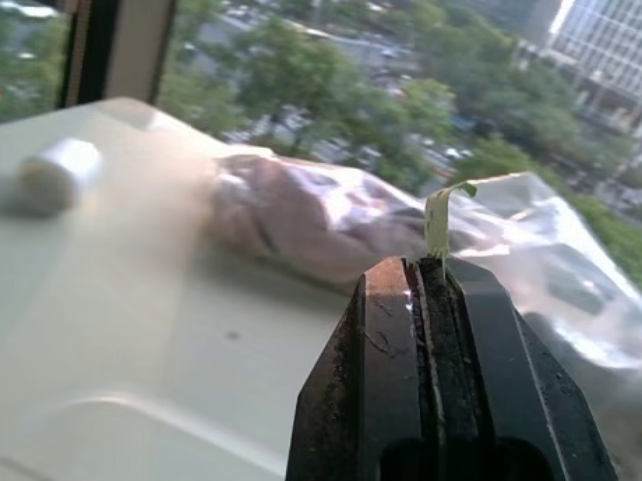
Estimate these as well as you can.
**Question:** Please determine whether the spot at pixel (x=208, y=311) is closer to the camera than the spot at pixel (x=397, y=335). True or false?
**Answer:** false

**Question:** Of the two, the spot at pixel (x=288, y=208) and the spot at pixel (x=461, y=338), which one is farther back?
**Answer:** the spot at pixel (x=288, y=208)

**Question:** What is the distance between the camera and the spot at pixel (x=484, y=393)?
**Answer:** around 60 mm

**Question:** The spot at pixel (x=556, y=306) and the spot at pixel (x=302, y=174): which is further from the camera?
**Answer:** the spot at pixel (x=302, y=174)

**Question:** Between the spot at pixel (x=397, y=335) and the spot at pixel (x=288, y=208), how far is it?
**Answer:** around 369 mm

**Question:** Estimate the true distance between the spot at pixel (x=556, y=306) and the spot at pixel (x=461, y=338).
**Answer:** around 356 mm

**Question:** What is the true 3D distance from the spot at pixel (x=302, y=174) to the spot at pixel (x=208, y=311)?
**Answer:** around 140 mm

